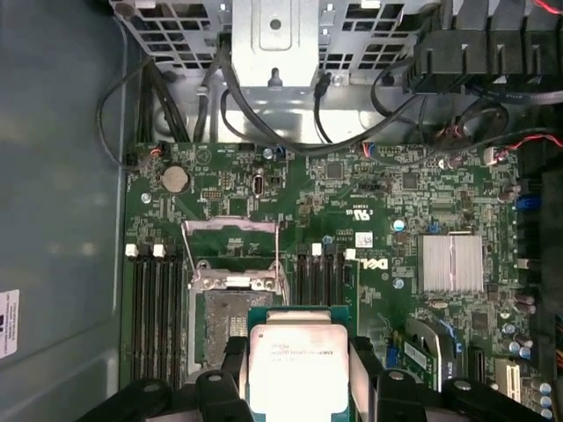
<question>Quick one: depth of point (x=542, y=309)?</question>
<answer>24.7 cm</answer>
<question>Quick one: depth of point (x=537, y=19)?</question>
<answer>19.8 cm</answer>
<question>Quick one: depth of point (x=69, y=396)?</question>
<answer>20.9 cm</answer>
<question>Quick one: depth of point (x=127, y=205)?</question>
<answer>27.1 cm</answer>
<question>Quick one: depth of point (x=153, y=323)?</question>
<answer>26.3 cm</answer>
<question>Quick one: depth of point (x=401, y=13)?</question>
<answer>20.8 cm</answer>
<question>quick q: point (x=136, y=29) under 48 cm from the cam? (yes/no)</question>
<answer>yes</answer>
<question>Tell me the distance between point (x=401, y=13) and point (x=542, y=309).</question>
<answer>22.5 cm</answer>
